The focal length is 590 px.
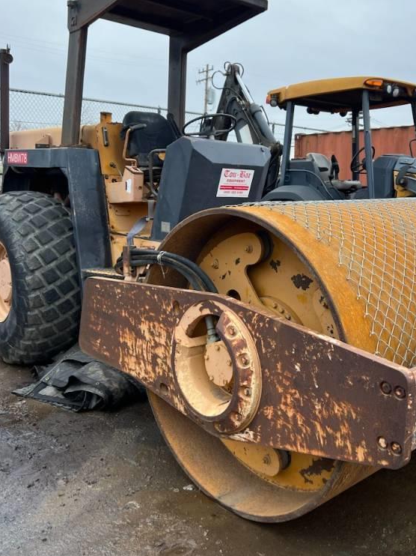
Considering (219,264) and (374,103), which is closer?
(219,264)

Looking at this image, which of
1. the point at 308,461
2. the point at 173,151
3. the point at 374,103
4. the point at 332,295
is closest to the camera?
the point at 332,295

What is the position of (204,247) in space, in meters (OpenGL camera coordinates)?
(-0.01, 0.13, -2.49)

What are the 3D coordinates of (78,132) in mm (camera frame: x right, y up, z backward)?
(-865, 979, -3968)

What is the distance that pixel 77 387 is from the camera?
344cm

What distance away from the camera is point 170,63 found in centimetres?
460

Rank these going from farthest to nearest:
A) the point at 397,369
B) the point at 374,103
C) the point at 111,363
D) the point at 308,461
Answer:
the point at 374,103 > the point at 111,363 > the point at 308,461 > the point at 397,369

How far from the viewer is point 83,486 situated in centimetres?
267

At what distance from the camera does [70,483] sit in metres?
2.70

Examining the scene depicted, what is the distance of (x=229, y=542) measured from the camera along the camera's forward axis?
2220mm

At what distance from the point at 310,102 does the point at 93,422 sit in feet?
13.3

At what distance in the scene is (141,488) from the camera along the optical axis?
2.63 metres

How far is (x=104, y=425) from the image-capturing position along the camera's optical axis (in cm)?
328

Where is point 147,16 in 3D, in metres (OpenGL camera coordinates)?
(-0.44, 1.87, -4.17)

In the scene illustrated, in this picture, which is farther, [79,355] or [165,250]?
[79,355]

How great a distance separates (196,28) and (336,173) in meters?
2.37

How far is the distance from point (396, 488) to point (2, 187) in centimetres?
378

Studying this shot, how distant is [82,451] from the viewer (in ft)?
9.81

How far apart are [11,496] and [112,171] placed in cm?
219

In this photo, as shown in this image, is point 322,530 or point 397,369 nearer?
point 397,369

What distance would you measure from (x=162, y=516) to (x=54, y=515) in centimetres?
44

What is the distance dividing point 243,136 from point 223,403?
12.1 ft

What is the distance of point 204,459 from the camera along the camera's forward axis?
8.39ft
